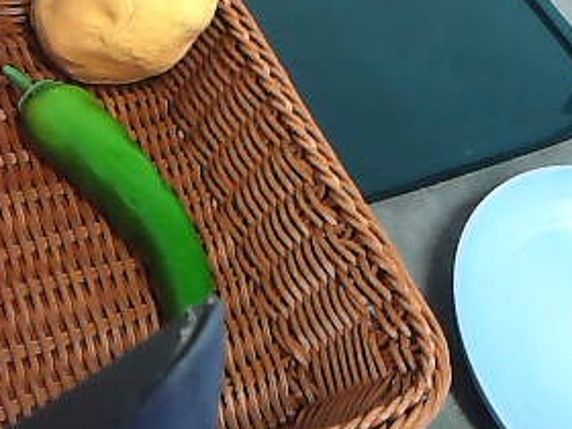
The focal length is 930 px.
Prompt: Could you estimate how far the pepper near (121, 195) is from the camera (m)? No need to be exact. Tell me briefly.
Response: Estimated at 0.40 m.

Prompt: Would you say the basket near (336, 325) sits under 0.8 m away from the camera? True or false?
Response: True

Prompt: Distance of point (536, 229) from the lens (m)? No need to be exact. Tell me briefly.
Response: About 0.48 m.

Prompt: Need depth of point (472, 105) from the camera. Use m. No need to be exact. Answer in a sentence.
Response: That's 0.53 m.

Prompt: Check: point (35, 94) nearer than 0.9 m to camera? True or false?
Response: True

